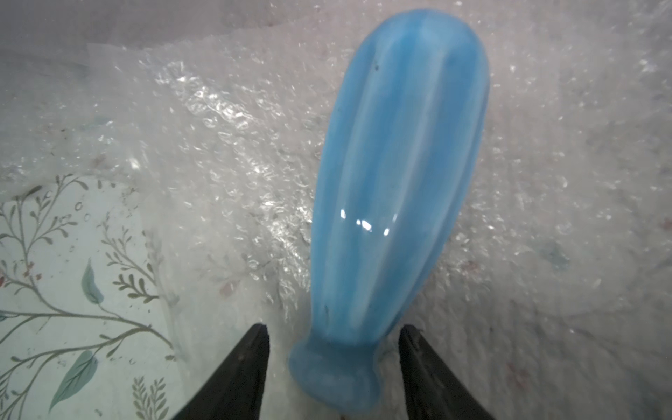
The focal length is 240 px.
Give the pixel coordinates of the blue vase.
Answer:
(392, 182)

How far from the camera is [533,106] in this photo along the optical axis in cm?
12.6

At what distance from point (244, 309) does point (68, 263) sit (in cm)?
12.3

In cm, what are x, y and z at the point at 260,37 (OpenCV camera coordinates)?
(-5.1, -11.2, 16.7)

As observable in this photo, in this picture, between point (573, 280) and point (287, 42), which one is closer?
point (573, 280)

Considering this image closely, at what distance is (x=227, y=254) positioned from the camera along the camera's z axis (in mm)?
133

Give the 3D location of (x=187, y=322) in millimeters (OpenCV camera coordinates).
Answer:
(-80, 59, 128)

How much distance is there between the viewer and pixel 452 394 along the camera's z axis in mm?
62

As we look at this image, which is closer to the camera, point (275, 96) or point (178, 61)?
point (275, 96)

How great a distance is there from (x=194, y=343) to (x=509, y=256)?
6.48 inches

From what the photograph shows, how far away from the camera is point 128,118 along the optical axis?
168 millimetres

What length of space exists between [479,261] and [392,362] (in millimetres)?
61

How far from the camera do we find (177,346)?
126 mm

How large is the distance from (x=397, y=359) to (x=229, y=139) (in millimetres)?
150

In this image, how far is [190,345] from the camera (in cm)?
12.5

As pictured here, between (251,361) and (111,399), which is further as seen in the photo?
(111,399)

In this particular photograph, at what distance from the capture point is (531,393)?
0.324 ft

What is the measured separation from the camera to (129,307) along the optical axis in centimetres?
13.5
